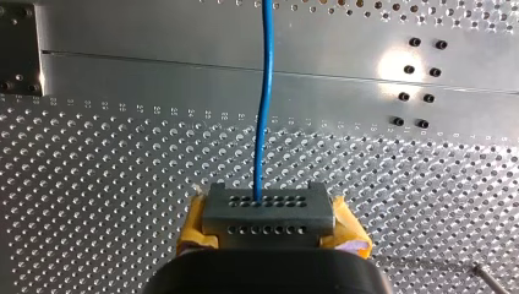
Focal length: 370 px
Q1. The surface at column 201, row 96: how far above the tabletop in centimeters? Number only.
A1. 0.0

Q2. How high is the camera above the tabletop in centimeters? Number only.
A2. 43.2

